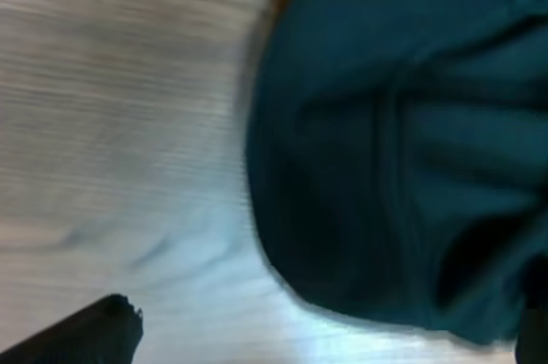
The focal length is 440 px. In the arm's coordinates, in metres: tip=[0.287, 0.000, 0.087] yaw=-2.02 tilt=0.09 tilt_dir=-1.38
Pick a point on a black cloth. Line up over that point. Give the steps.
Black cloth: pixel (502, 54)
Spot straight below the gripper: (312, 182)
Gap right in the image ≈ 0.066 m
Gap up in the image ≈ 0.044 m
Image right, in the arm's axes = (cos(yaw), sin(yaw)) = (cos(-2.02), sin(-2.02)) = (-0.434, -0.901)
Image up, in the arm's axes = (-sin(yaw), cos(yaw)) = (0.901, -0.434)
Move = gap right × image right + gap up × image up = 0.066 × (-0.434, -0.901) + 0.044 × (0.901, -0.434) = (0.011, -0.079) m
New position = tip + move = (0.287, 0.000) + (0.011, -0.079) = (0.298, -0.079) m
Distance to move = √(0.011² + (-0.079)²) = 0.080 m
Lined up before the move (within 0.02 m)? 0.080 ≥ 0.02, so no
